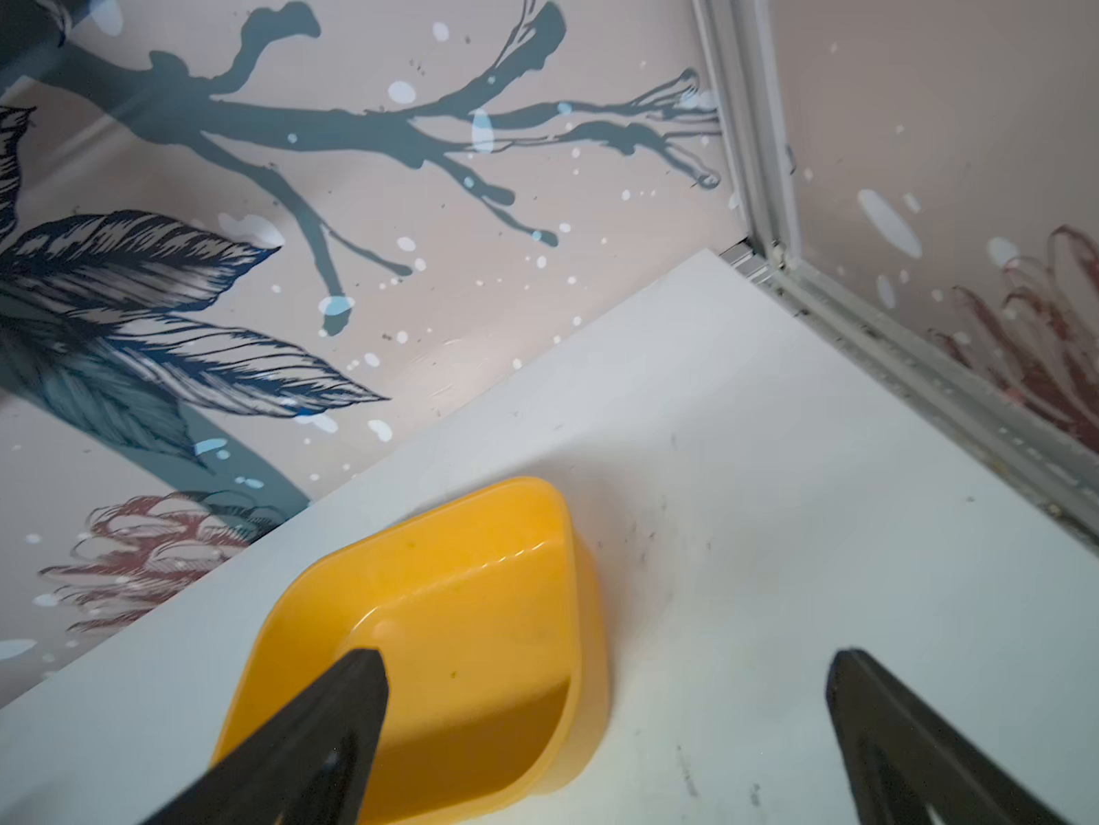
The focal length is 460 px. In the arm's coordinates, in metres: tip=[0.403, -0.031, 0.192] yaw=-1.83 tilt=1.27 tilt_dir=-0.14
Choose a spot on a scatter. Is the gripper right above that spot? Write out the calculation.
Scatter: at (885, 218)
Spot straight below the gripper: (750, 801)
Offset right in the image ≈ 0.181 m
Offset up in the image ≈ 0.326 m
Image right, in the arm's axes = (cos(yaw), sin(yaw)) = (cos(-1.83), sin(-1.83)) = (-0.256, -0.967)
Image up, in the arm's axes = (-sin(yaw), cos(yaw)) = (0.967, -0.256)
Move = offset right * image right + offset up * image up = 0.181 * (-0.256, -0.967) + 0.326 * (0.967, -0.256) = (0.269, -0.258) m
Target = tip + move = (0.403, -0.031) + (0.269, -0.258) = (0.672, -0.289) m
Length of the move = sqrt(0.269^2 + (-0.258)^2) = 0.373 m
Lined up (within 0.02 m)? 0.373 >= 0.02, so no
